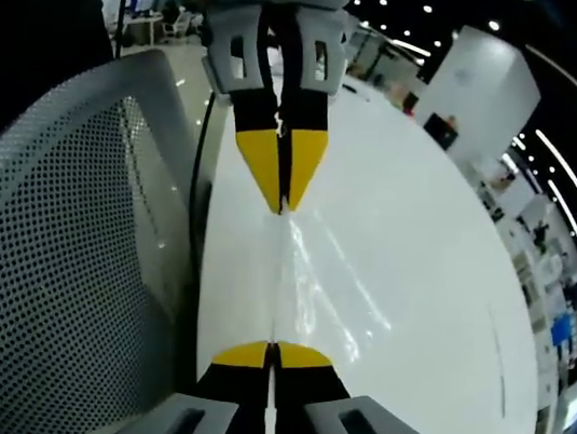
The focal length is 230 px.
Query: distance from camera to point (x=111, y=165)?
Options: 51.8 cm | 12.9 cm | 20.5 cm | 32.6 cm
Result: 12.9 cm
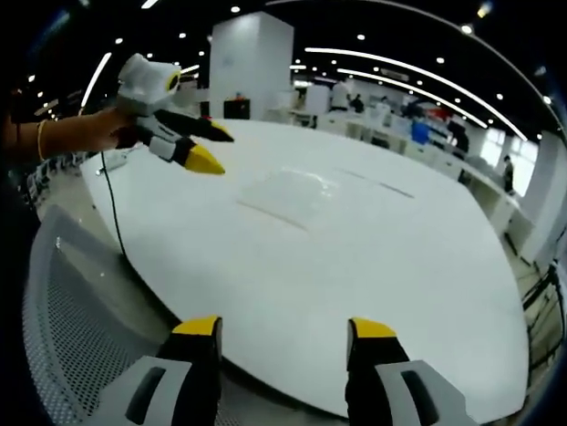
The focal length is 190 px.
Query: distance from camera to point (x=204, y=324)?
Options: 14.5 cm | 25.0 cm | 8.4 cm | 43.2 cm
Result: 8.4 cm
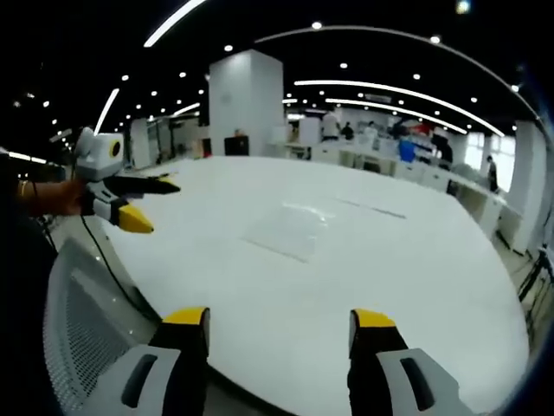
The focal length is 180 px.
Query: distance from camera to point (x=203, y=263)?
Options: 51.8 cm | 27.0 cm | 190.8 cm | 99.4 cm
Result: 27.0 cm
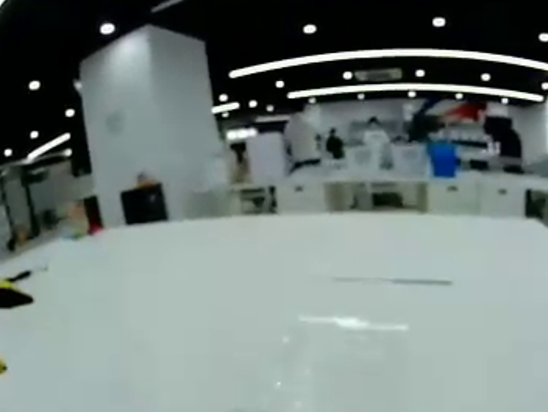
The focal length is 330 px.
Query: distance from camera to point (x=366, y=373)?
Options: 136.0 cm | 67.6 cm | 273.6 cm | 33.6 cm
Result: 33.6 cm
